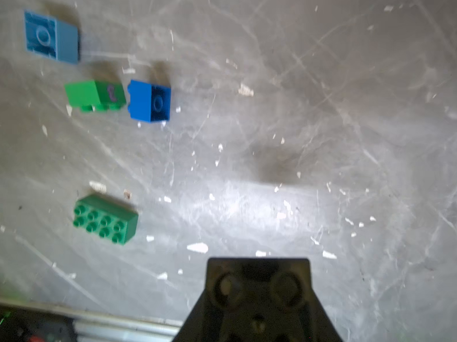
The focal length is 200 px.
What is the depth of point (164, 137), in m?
0.214
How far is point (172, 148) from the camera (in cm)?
21.6
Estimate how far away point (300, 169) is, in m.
0.205
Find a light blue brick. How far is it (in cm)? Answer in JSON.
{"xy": [50, 35], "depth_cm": 18.3}
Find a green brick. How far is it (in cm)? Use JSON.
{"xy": [106, 219], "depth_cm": 22.1}
